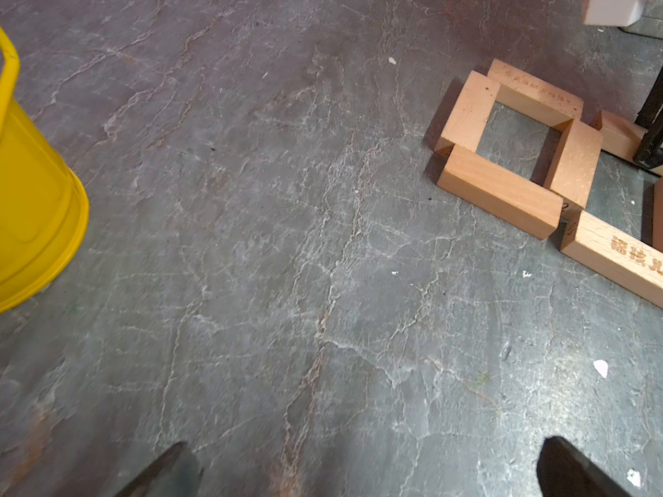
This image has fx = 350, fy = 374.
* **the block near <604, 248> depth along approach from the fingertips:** 130mm
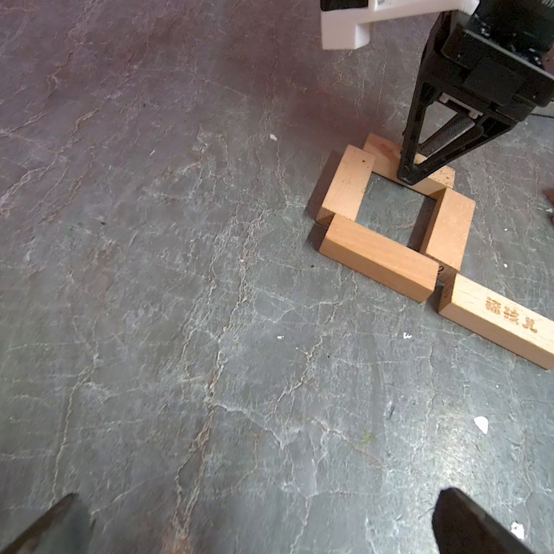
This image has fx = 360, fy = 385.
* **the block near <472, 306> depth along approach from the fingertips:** 139mm
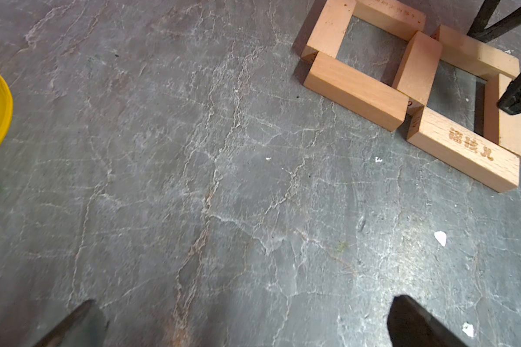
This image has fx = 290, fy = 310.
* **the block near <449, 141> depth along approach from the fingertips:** 128mm
